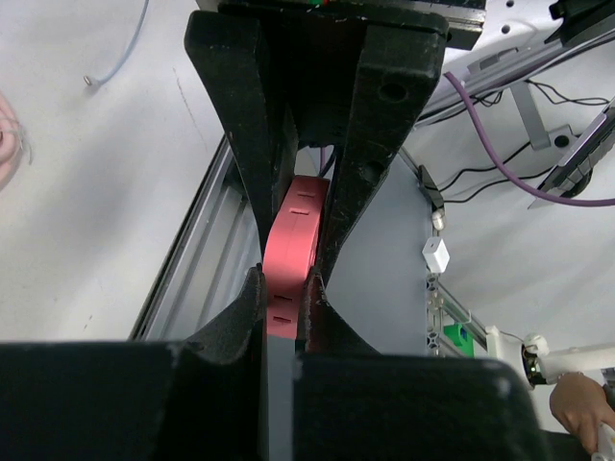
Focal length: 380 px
Given the spot at (543,167) and the spot at (277,273), return the one closer to the camera. the spot at (277,273)
So how far away from us is the spot at (612,127) in this picture (millimetres)? No need to be exact. 499 millimetres
Let me know the depth of the spot at (504,265). Measure in millimetres. No need to be exact. 1169 millimetres
If you stretched a string from the spot at (391,288) straight to the spot at (543,167), how long would it be (millimetres)? No need to be exact. 547 millimetres
The spot at (391,288) or the spot at (182,224): which one is nearer the camera? the spot at (182,224)
